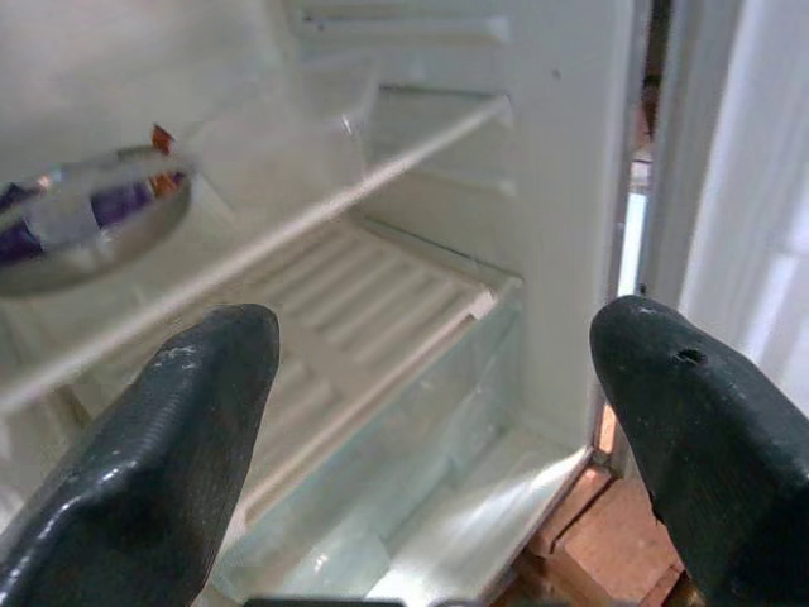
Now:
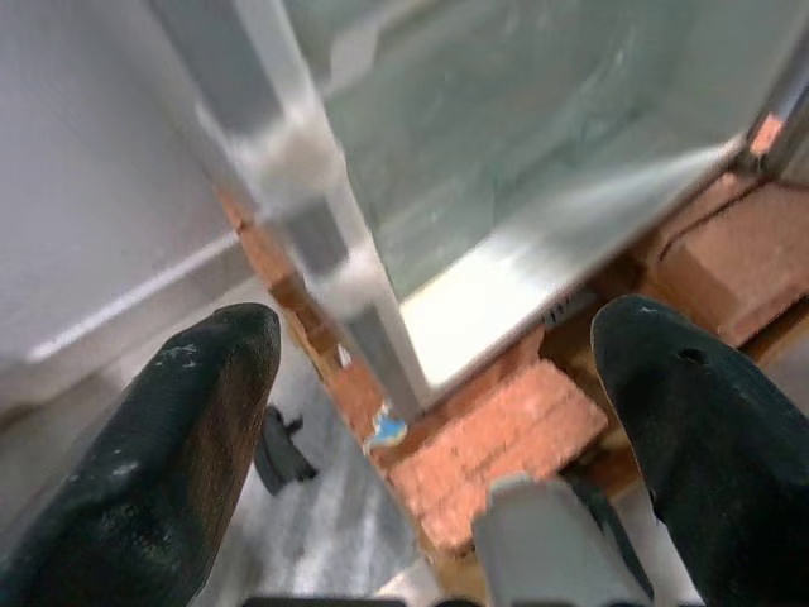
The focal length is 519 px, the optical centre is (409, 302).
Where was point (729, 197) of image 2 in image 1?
[594, 492]
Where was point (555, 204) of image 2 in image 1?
[445, 528]
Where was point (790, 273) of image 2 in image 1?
[655, 568]
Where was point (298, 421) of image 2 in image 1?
out of view
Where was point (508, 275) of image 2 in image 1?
out of view
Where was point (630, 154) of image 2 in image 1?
[502, 473]
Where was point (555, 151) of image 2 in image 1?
[438, 481]
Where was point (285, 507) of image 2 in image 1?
out of view
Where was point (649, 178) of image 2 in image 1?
[519, 495]
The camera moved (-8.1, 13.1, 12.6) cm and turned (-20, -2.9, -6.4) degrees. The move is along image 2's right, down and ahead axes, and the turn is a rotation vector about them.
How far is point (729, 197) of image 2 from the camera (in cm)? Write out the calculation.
In image 1: (594, 492)
Lens distortion: small
With the camera's turn undone = (594, 492) rotated by (20, 2.9, 6.4) degrees = (599, 324)
Shift in x = 599 - 729 = -130 px
Pixels from centre = 599 - 409 = 190 px
Depth = (focal length * move right - pixels from centre * move ahead) / shift = (519 * (-8.1) - 190 * 12.6) / (-130) = (-4203.9 - 2394) / (-130) = -6597.9 / (-130) = 50.8 cm
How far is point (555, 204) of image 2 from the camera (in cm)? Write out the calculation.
In image 1: (445, 528)
Lens distortion: small
With the camera's turn undone = (445, 528) rotated by (20, 2.9, 6.4) degrees = (454, 338)
Shift in y = 338 - 204 = 134 px
Pixels from centre = 338 - 302 = 36 px
Depth = (focal length * move down - pixels from centre * move ahead) / shift = (519 * 13.1 - 36 * 12.6) / 134 = (6798.9 - 453.6) / 134 = 6345.3 / 134 = 47.4 cm
